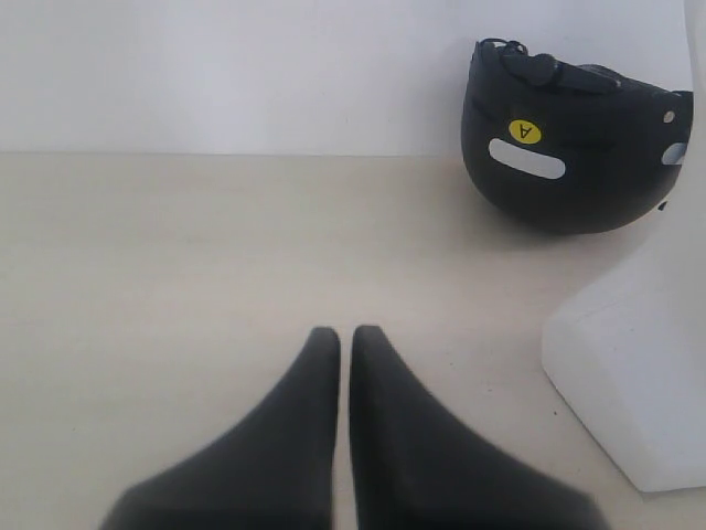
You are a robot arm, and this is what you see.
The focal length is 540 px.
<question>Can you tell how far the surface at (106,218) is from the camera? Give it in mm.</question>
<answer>517 mm, roughly.</answer>
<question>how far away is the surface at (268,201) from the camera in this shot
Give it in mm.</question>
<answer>Around 562 mm.</answer>
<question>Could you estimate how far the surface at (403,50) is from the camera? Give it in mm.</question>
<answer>Approximately 594 mm.</answer>
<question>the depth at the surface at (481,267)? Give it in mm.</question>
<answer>That's 463 mm.</answer>
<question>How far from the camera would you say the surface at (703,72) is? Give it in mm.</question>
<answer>Somewhere near 225 mm.</answer>
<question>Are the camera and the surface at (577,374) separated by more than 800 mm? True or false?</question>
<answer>False</answer>
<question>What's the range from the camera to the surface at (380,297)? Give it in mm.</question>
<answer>421 mm.</answer>
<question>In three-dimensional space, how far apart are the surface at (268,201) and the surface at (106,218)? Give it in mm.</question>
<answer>Estimated: 154 mm.</answer>
